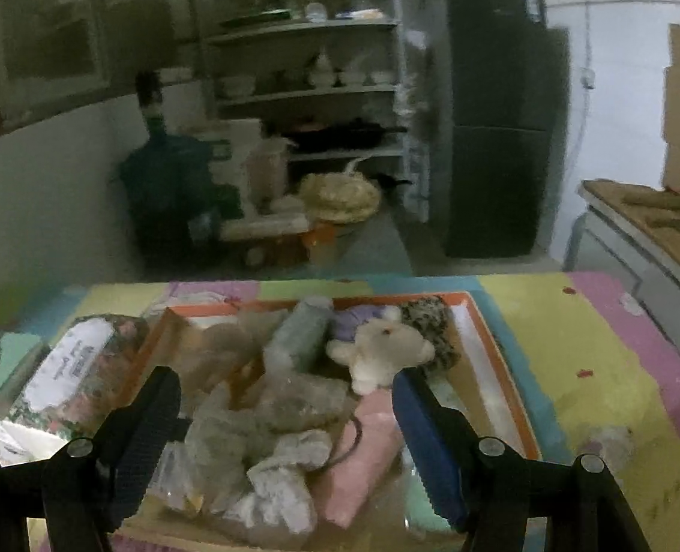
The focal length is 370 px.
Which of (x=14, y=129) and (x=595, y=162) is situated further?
(x=595, y=162)

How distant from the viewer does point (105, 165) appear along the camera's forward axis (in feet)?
2.694

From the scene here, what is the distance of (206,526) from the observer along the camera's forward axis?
18.7 cm

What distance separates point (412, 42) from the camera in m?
1.821

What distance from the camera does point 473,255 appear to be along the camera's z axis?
2.045 m

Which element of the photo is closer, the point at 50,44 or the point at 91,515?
the point at 91,515

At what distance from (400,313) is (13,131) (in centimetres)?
76.9

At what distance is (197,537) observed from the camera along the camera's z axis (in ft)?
0.585

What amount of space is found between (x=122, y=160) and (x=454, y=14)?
1.516 metres

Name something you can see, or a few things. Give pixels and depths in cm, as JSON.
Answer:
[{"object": "white plush toy", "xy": [382, 351], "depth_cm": 24.6}, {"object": "pink folded cloth", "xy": [364, 465], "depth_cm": 19.8}, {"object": "orange-rimmed tray", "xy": [508, 381], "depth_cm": 24.9}]

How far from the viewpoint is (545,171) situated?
180.6 centimetres

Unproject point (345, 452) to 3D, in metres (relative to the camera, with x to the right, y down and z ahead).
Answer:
(0.006, 0.107, 0.207)

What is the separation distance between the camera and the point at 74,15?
68.9 centimetres

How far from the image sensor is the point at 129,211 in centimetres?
95.5

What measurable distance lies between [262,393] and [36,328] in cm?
36.1

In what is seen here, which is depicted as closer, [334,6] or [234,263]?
[234,263]

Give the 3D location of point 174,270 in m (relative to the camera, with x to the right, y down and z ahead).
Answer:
(-0.494, -0.017, 1.030)

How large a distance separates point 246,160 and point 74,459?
132.7 centimetres
